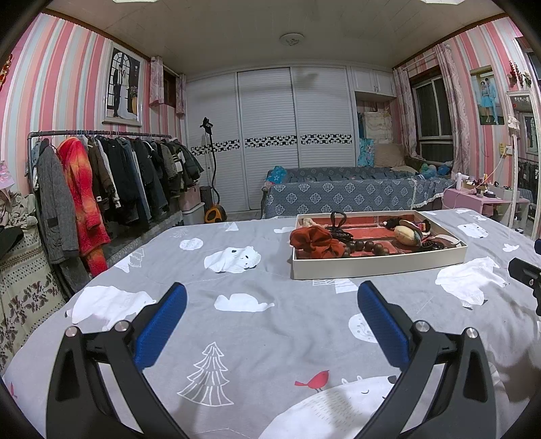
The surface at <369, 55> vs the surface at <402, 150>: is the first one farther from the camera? No
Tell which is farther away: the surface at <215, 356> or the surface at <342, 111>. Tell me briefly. The surface at <342, 111> lies farther out.
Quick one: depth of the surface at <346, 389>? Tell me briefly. It's roughly 0.4 feet from the lens.
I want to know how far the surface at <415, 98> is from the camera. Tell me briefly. Estimated at 8.1 feet.
